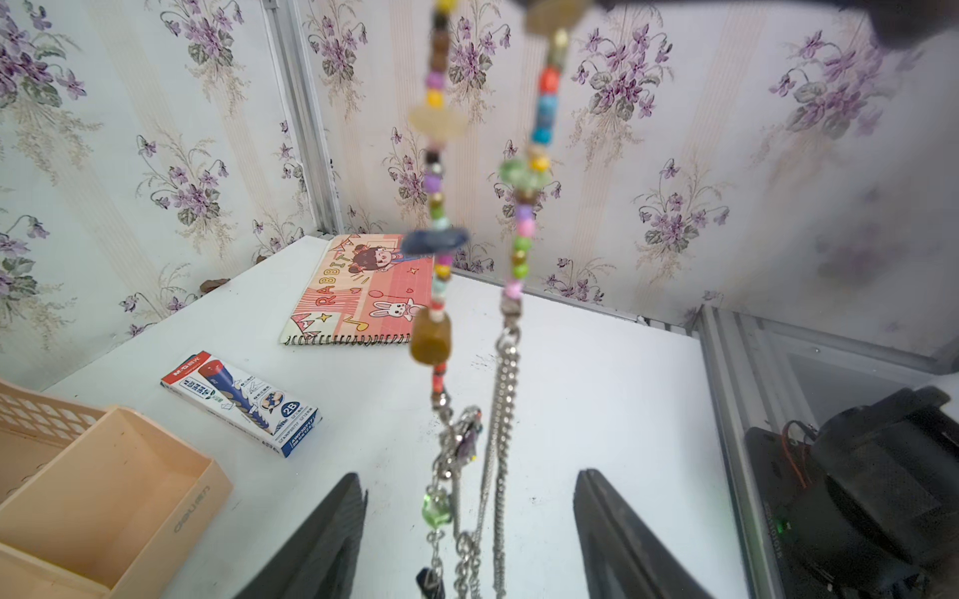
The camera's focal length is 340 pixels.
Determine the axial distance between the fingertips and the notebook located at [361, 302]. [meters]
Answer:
around 0.376 m
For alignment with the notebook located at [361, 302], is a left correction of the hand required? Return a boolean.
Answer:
true
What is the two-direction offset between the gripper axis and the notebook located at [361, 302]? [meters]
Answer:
0.165 m left, then 0.145 m down
